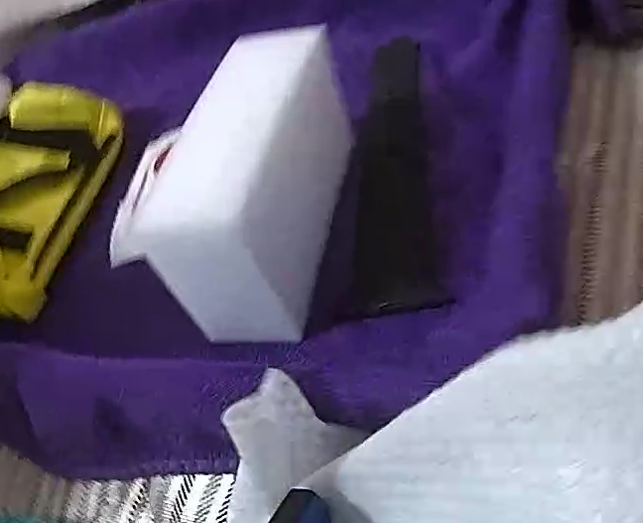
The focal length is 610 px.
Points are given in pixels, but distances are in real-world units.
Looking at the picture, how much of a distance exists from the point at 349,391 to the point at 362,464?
18mm

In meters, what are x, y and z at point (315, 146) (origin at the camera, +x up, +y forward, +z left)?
(0.033, 0.177, 0.003)

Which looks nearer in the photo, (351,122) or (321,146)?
(321,146)

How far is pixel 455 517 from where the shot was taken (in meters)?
0.094

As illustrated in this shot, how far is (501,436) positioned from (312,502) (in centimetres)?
3.6

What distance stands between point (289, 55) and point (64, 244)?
125 millimetres

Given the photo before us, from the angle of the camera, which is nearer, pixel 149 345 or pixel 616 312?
pixel 616 312

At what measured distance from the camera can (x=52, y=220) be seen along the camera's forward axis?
9.38 inches

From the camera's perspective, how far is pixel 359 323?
17.0 cm

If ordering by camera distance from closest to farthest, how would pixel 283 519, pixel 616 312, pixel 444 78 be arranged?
pixel 283 519 → pixel 616 312 → pixel 444 78

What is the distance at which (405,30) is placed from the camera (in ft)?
0.815

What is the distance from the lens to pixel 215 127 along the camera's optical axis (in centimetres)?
16.3

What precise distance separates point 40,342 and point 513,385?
0.646 feet

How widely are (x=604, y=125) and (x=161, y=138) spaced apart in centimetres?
18.8

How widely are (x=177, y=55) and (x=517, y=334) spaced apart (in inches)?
10.16

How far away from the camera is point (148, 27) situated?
30.7 centimetres

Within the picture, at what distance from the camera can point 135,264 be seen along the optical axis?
225 millimetres

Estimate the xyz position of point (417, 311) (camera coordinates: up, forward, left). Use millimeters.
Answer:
(-14, 164, -26)

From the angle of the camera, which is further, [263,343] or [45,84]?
[45,84]

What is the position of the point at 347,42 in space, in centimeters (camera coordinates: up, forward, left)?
(9.7, 26.0, -0.7)

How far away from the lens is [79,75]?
13.07 inches

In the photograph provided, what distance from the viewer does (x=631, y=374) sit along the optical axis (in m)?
0.081

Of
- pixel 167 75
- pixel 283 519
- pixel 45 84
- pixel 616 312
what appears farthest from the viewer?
pixel 45 84
